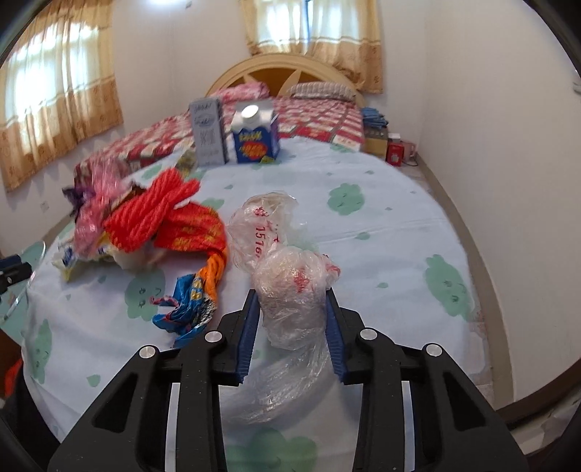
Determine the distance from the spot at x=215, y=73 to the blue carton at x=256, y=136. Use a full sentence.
The vector from the spot at x=215, y=73 to the blue carton at x=256, y=136 has a length of 272.4 cm.
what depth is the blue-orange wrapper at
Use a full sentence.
The z-distance from the camera to the blue-orange wrapper is 13.5 cm.
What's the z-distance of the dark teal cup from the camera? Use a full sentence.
I can't spot any dark teal cup.
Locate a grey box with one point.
x=209, y=133
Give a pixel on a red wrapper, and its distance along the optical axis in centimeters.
x=171, y=214, 18.2 cm
